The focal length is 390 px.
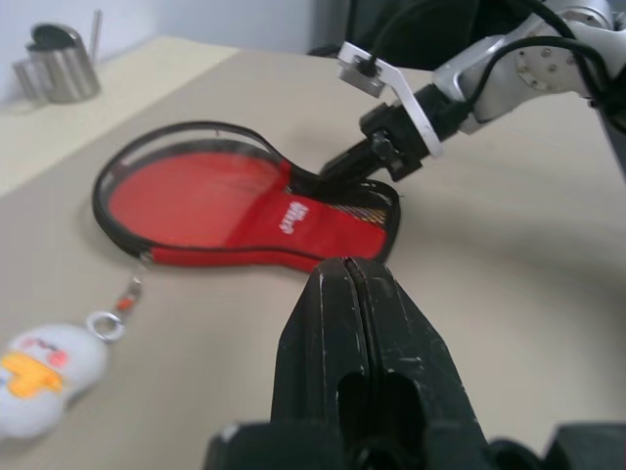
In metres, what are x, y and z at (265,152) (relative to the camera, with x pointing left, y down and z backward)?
(0.049, -0.094, -0.413)

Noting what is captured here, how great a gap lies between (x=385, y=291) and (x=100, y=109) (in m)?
0.61

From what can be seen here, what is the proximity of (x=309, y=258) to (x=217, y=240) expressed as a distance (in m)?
0.08

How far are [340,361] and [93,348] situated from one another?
9.06 inches

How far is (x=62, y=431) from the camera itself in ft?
0.69

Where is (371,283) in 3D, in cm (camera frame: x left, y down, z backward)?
(-1.2, 0.9, -7.9)

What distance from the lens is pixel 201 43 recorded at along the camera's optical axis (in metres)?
0.80

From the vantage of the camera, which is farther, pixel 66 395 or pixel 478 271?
pixel 478 271

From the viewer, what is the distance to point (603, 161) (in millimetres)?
422

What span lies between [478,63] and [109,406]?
33.7 centimetres

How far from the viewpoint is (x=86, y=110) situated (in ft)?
1.82

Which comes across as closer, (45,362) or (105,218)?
(45,362)

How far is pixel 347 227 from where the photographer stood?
323 millimetres

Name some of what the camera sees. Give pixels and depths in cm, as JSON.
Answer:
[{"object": "case", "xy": [204, 201], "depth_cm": 35.9}]

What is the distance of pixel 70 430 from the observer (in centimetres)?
21.1

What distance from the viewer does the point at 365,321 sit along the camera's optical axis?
69 mm

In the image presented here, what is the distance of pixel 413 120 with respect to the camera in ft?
0.97

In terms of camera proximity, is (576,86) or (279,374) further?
(576,86)
